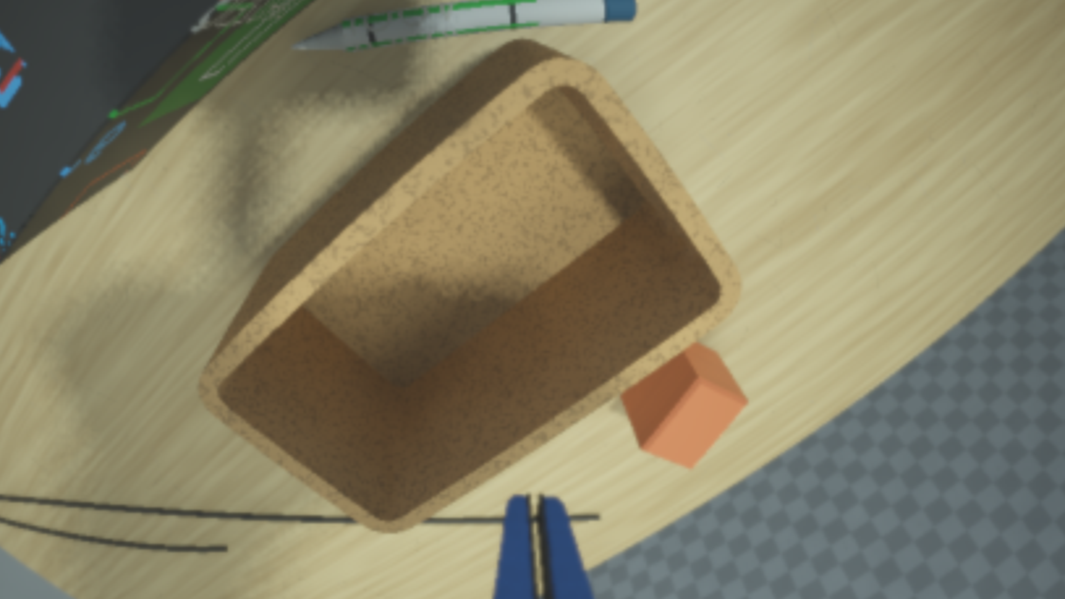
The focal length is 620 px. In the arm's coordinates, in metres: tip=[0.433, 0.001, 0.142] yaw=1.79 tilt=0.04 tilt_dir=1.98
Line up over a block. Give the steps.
Block: at (684, 406)
Going straight down, the gripper lands at: (488, 221)
Error right in the image ≈ 0.061 m
Error up in the image ≈ -0.046 m
Image right, in the arm's axes = (cos(yaw), sin(yaw)) = (cos(1.79), sin(1.79)) = (-0.217, 0.976)
Image up, in the arm's axes = (-sin(yaw), cos(yaw)) = (-0.976, -0.217)
Move = error right * image right + error up * image up = 0.061 * (-0.217, 0.976) + (-0.046) * (-0.976, -0.217) = (0.032, 0.070) m
New position = tip + move = (0.433, 0.001) + (0.032, 0.070) = (0.465, 0.071) m
Distance to move = sqrt(0.032^2 + 0.070^2) = 0.077 m
Already lined up (within 0.02 m)? 0.077 >= 0.02, so no
